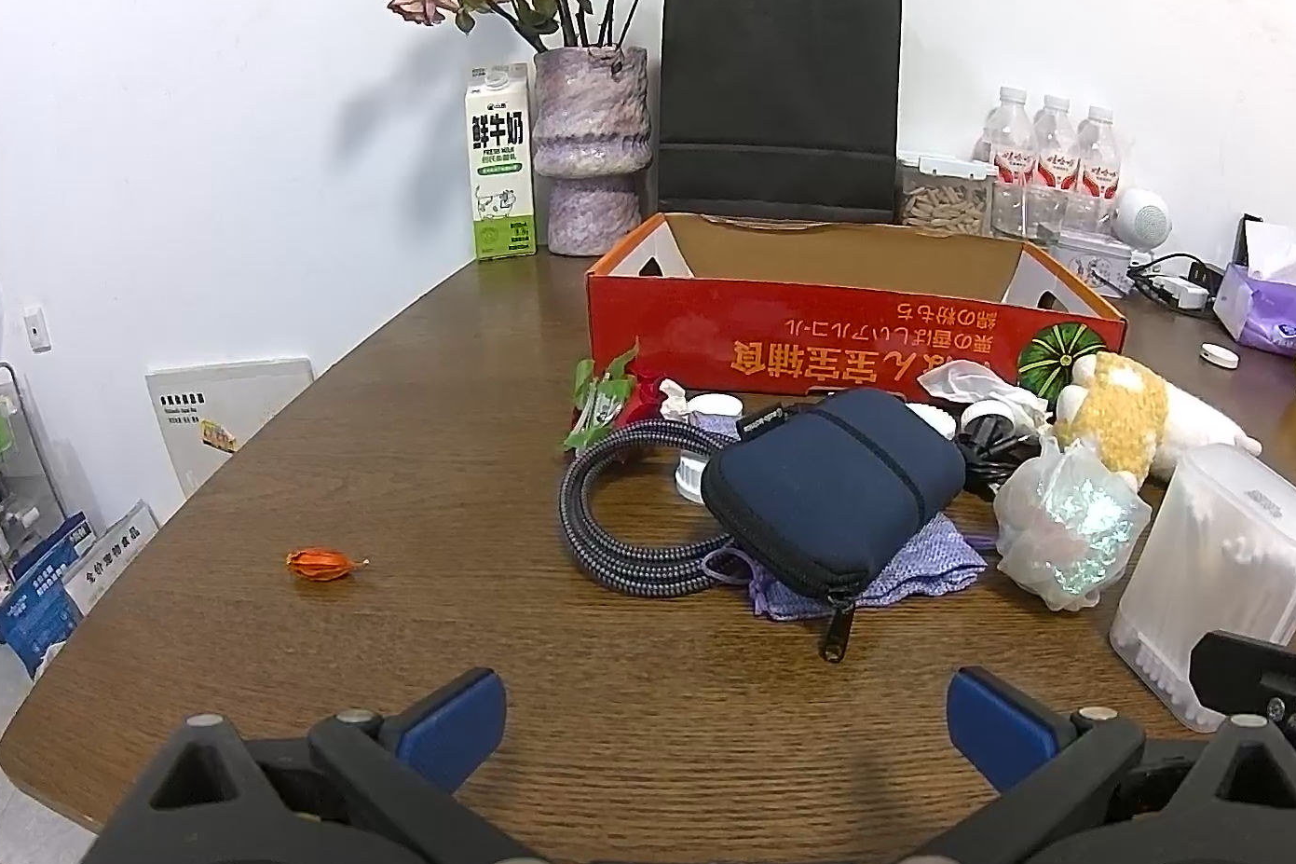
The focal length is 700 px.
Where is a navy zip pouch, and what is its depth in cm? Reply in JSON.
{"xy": [824, 489], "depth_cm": 25.1}
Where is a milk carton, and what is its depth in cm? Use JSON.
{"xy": [497, 111], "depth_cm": 67.7}
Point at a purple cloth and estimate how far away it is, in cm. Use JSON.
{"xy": [937, 561], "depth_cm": 27.1}
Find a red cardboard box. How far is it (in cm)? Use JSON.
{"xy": [730, 305], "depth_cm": 39.4}
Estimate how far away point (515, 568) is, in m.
0.282
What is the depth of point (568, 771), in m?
0.200
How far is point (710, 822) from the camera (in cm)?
18.6
